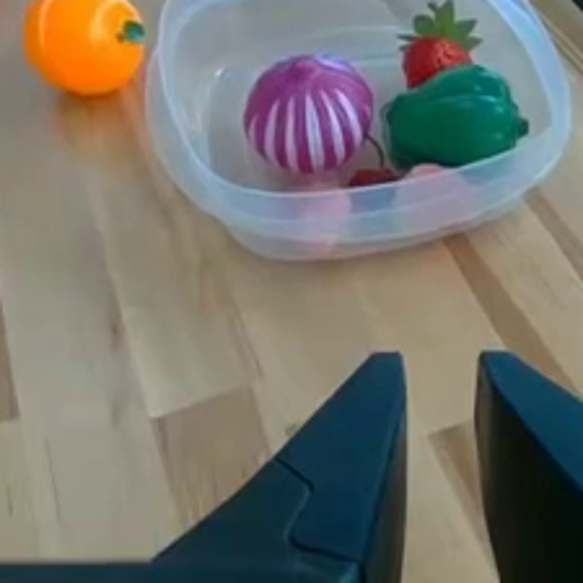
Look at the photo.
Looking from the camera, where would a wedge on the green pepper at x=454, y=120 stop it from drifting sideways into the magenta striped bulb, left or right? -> left
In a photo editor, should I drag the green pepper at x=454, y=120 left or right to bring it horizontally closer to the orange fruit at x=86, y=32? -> left
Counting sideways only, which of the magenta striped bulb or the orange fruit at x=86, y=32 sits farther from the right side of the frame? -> the orange fruit
